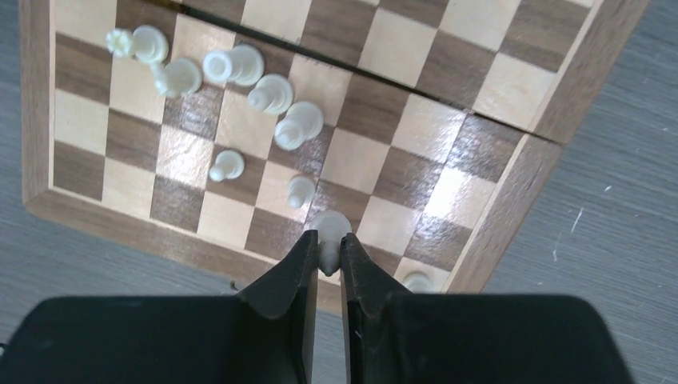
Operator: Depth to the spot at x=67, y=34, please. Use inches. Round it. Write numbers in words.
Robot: Seven inches
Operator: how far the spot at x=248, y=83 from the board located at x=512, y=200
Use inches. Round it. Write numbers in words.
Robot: Six inches
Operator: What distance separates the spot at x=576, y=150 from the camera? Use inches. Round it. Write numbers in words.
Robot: Eight inches
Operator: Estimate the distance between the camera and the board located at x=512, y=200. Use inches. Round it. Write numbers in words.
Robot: Seven inches
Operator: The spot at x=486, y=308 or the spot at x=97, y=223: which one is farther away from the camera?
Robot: The spot at x=97, y=223
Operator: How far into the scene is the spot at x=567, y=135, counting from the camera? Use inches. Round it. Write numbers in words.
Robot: Seven inches
